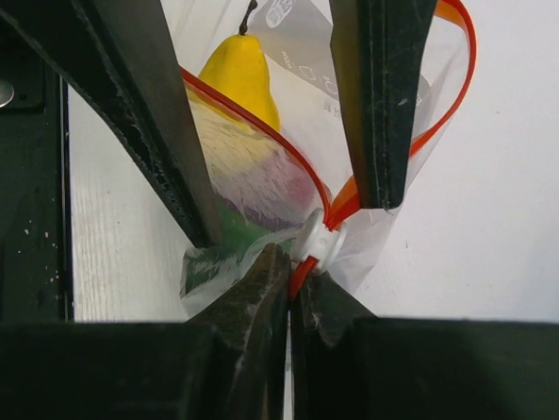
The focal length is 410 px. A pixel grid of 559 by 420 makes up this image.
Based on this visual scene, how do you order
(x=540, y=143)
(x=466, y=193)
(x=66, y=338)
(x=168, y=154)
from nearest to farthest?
(x=66, y=338) < (x=168, y=154) < (x=466, y=193) < (x=540, y=143)

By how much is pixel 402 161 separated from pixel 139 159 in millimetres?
56

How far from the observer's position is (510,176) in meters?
0.450

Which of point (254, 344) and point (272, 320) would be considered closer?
point (254, 344)

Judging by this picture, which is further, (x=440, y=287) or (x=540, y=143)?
(x=540, y=143)

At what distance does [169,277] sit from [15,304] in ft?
0.374

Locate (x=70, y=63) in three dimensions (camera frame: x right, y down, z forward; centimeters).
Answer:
(-3.6, -2.5, 7.0)

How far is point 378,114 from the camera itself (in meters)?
0.082

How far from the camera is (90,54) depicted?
7.0 cm

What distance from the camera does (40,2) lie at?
64mm

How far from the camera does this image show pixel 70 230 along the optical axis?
344 mm

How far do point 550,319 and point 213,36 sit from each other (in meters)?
0.458

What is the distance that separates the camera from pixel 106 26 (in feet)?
0.225

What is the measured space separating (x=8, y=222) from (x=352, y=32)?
0.350 metres

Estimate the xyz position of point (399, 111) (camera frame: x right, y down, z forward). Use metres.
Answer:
(0.024, -0.020, 0.081)

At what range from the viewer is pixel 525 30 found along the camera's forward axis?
0.531m

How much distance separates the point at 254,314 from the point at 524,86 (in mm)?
552

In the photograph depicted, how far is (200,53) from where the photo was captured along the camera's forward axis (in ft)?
1.382

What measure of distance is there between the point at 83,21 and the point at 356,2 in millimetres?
46

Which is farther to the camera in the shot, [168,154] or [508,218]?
[508,218]

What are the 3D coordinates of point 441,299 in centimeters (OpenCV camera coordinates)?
(15.7, 8.7, 38.8)

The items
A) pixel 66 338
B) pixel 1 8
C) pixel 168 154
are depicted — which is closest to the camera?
pixel 66 338

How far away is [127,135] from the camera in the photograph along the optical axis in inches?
3.19
